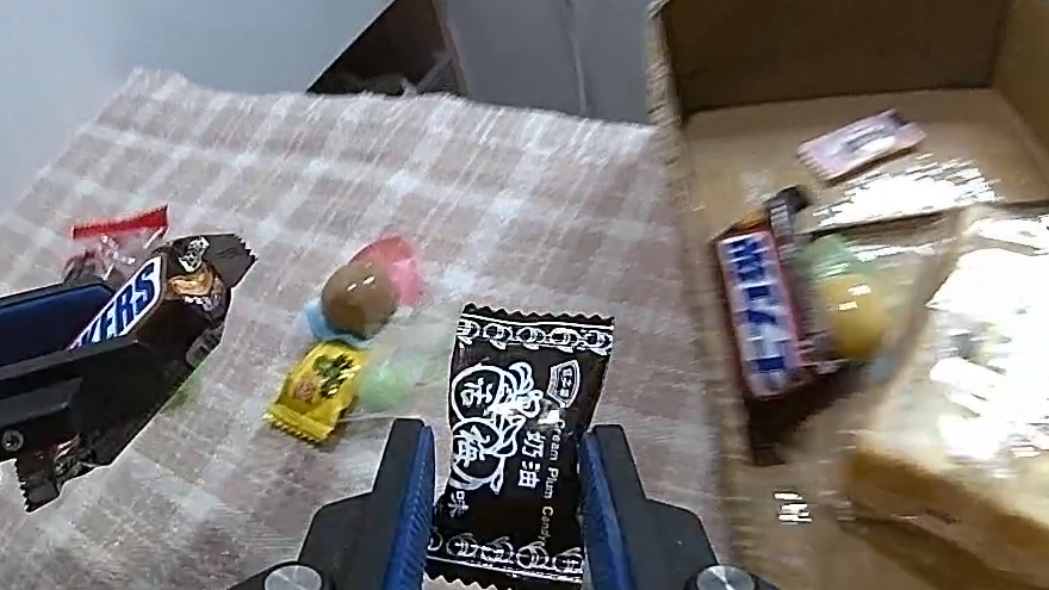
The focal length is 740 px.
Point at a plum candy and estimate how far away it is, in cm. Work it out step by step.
Location: (511, 446)
Endpoints: (502, 588), (537, 312)
Size in the image = √((537 - 502)² + (588 - 312)²) = 278 px
Physical size ≈ 4.8 cm
Depth = focal length · physical size / size in the image = 740 · 4.8 / 278 = 12.8 cm
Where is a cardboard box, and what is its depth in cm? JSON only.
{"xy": [838, 31], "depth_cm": 26.4}
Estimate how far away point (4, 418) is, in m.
0.123
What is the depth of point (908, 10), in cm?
25.4
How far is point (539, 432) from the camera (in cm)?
11.9
